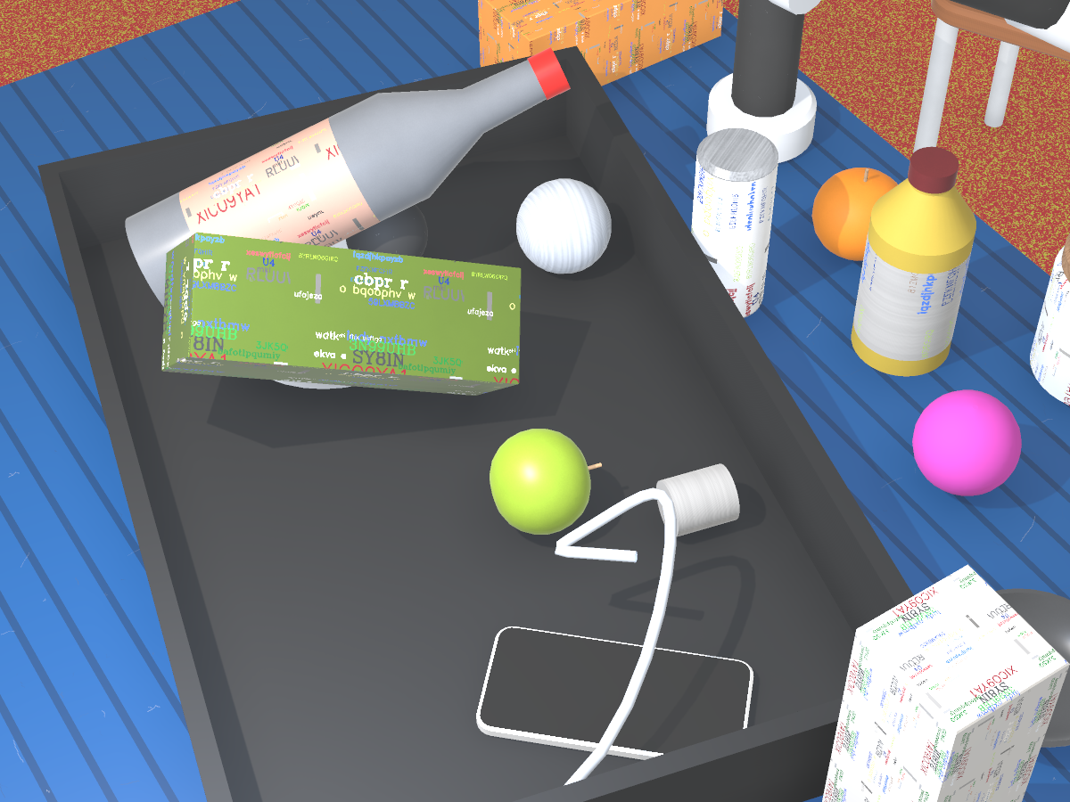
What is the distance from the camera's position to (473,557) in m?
1.15

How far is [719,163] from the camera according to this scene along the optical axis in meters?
1.20

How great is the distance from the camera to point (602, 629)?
1.11 metres

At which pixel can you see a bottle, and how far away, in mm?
[914,269], 1187 mm

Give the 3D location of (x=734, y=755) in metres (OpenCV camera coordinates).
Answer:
(0.104, 0.185, 0.973)

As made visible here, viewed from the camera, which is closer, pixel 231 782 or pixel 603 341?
pixel 231 782

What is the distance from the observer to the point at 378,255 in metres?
1.15

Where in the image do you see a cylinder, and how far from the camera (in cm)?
(702, 498), 114.0 cm

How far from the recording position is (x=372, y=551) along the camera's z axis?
1.16m

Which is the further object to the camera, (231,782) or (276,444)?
(276,444)

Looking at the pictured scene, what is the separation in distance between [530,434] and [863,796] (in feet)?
1.03

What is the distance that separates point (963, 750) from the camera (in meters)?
0.85

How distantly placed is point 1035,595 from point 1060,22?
1.731 feet

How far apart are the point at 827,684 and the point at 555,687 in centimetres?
15.9

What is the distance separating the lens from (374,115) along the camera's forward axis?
1.20m

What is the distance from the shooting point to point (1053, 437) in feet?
4.00

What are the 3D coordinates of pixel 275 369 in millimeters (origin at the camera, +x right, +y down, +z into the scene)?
(-158, -19, 1137)

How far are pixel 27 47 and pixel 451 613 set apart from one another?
214.2 cm

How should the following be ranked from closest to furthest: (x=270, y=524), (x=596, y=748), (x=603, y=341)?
(x=596, y=748)
(x=270, y=524)
(x=603, y=341)
